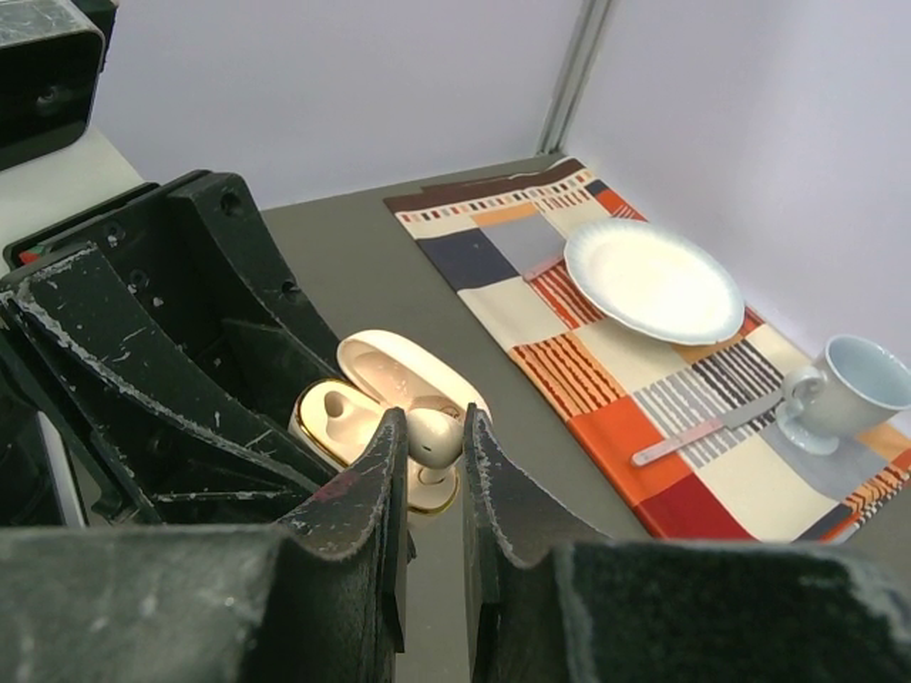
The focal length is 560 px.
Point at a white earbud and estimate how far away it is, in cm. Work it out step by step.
Pixel: (434, 433)
Opposite edges: (409, 446), (461, 446)
Apparent size = 461 - 409 = 52 px
Actual size ≈ 1.1 cm
Distance from the camera = focal length · actual size / apparent size = 560 · 1.1 / 52 = 11.8 cm
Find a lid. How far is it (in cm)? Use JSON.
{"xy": [387, 366], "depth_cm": 16.6}
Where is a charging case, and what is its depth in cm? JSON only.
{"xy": [336, 416], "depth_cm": 16.9}
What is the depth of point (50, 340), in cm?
13.3
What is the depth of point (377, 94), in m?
0.67
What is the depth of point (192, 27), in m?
0.51
